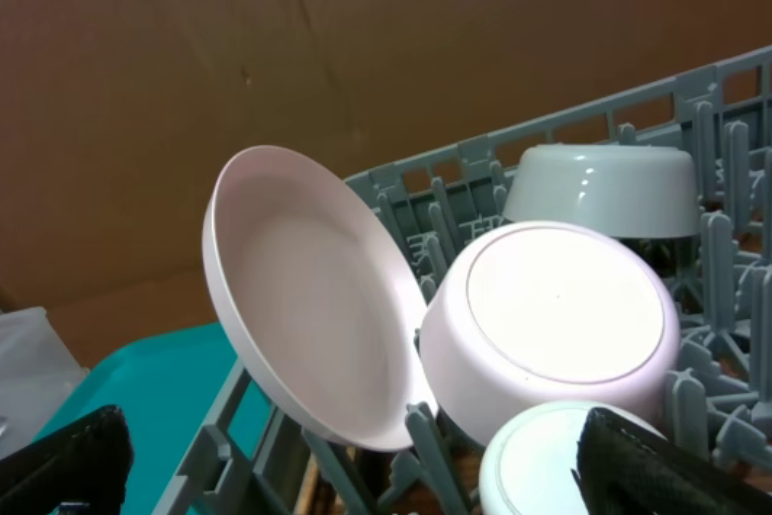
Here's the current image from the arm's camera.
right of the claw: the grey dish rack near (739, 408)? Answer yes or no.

Yes.

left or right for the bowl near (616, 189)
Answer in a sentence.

To center on the bowl near (616, 189), the arm must translate right.

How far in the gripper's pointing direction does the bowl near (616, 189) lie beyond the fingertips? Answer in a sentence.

The fingertips would come level with the bowl near (616, 189) after a forward move of 6.9 in.

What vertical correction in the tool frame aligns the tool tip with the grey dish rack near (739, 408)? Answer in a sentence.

The gripper's vertical error to the grey dish rack near (739, 408), expressed in its own frame, is 3.4 in down.

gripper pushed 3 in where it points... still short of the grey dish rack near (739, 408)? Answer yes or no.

Yes.

